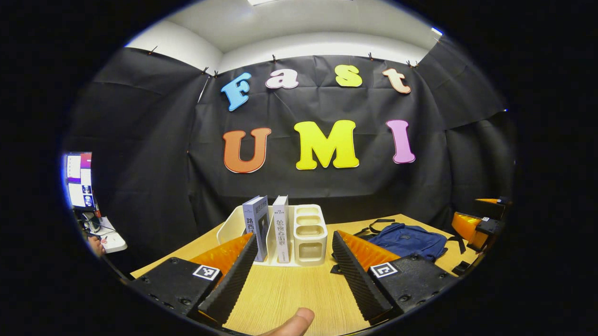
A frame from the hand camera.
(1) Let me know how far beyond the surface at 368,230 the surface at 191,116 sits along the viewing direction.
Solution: 21.3 centimetres.
